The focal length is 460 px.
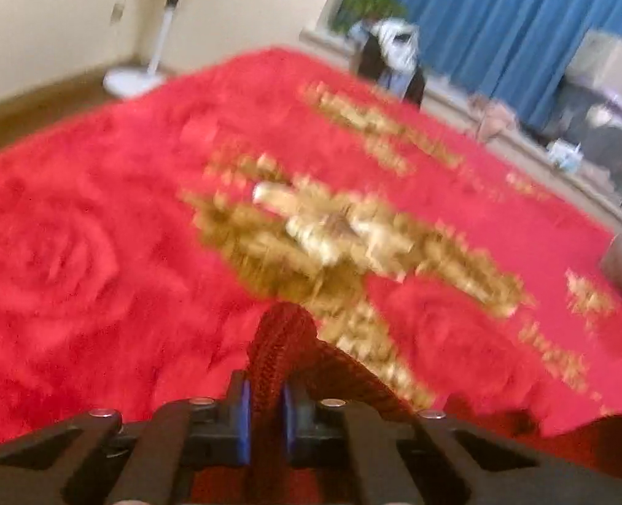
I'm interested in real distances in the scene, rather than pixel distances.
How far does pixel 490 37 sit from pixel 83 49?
2.12 metres

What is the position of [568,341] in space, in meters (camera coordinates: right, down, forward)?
(0.390, 0.128, 0.603)

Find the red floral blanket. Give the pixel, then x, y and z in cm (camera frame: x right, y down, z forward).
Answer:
[35, 252], at (-21.2, -0.2, 30.8)

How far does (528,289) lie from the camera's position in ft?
2.25

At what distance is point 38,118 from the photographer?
1423 millimetres

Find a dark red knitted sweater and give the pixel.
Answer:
(280, 344)

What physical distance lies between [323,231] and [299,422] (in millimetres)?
438

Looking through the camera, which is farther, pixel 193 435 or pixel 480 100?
pixel 480 100

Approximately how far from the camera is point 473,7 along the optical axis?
223.1 centimetres

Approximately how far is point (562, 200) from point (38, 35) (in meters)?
1.96

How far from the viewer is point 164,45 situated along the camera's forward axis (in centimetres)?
189.1

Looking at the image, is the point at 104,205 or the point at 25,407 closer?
the point at 25,407

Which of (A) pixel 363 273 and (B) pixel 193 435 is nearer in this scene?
(B) pixel 193 435

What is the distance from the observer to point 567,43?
2.19 metres

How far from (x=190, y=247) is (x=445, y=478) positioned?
0.36m

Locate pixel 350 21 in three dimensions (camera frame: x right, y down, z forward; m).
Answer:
(0.215, -1.128, 2.032)

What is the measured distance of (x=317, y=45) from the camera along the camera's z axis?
6.251ft

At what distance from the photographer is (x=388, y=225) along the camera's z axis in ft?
2.06

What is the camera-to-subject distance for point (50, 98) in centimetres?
151.0
